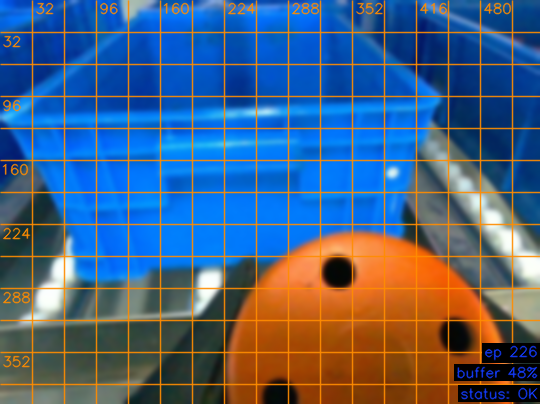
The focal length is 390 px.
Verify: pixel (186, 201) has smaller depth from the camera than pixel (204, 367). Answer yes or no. no
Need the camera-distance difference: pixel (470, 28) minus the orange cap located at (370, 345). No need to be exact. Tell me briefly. By about 43 centimeters.
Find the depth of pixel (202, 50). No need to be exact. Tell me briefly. Depth: 64 centimeters.
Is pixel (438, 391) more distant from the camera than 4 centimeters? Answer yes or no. yes
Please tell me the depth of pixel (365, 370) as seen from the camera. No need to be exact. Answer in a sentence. I'd say 6 centimeters.
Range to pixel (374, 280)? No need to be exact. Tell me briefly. Somewhere near 7 centimeters.
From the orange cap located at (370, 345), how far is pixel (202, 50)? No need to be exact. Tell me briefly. Just about 65 centimeters.
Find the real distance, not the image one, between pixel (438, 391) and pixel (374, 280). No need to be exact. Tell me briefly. Close to 2 centimeters.
